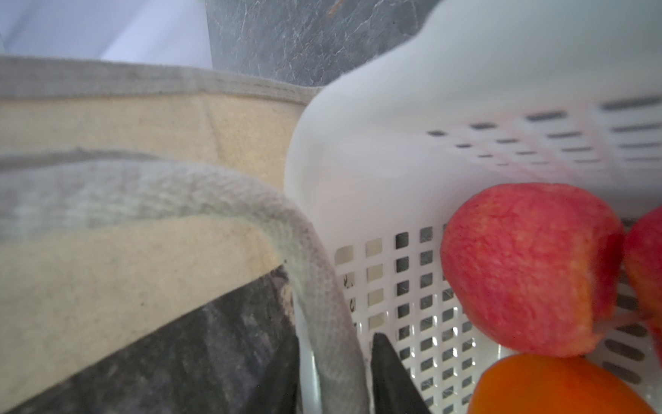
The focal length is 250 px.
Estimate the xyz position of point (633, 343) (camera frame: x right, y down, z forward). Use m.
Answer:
(0.118, 0.050, 0.098)

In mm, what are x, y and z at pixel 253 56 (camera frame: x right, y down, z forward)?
(-109, -198, 357)

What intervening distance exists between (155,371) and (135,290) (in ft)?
0.094

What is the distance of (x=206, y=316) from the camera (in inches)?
4.22

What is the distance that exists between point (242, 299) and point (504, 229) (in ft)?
0.351

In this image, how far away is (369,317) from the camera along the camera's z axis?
0.355ft

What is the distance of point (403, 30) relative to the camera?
0.163m

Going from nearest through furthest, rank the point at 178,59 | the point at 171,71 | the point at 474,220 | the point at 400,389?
the point at 400,389, the point at 474,220, the point at 171,71, the point at 178,59

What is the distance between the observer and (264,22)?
0.316 metres

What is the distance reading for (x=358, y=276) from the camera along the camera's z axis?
10.4cm

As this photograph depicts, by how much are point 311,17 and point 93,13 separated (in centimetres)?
49.6

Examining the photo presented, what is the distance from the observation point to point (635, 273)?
0.070m

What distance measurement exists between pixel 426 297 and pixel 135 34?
675 mm

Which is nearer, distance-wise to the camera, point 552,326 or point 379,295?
point 552,326

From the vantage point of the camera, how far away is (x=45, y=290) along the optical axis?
0.083 m

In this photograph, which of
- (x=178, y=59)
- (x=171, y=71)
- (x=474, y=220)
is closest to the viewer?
(x=474, y=220)

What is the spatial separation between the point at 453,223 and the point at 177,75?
0.138 metres

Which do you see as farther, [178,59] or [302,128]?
[178,59]

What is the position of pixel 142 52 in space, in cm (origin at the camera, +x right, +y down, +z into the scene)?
(-37.8, -28.9, 51.1)

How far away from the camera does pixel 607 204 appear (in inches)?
3.22

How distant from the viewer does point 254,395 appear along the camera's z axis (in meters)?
0.065

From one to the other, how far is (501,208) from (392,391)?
0.065 meters

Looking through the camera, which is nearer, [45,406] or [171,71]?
[45,406]
